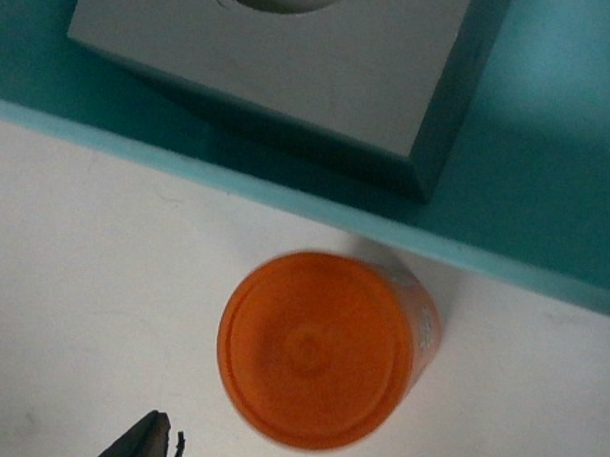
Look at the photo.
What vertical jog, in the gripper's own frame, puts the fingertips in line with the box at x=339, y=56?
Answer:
Move 2.1 inches up.
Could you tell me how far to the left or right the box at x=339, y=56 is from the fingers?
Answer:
About 0.2 inches to the left, I think.
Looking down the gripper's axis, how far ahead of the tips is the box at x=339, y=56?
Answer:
2.1 inches forward.
